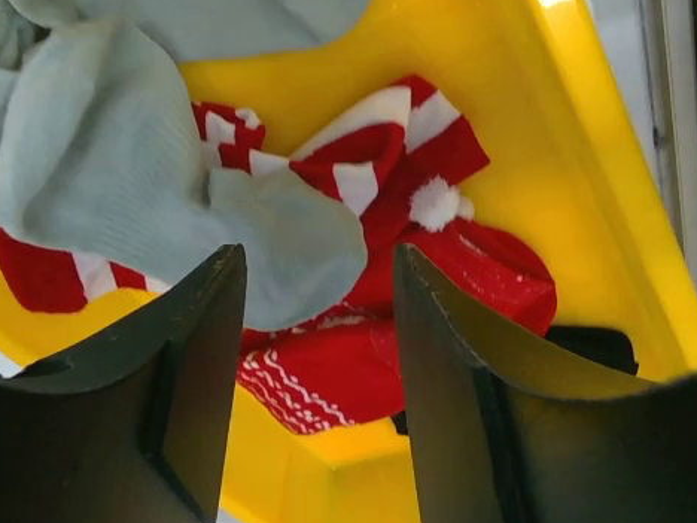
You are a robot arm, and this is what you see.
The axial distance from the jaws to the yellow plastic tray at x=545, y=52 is 4 cm.
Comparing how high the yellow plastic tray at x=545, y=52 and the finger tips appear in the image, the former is higher.
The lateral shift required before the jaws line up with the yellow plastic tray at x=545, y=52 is 6 cm right.
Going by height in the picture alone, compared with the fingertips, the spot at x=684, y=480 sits lower.
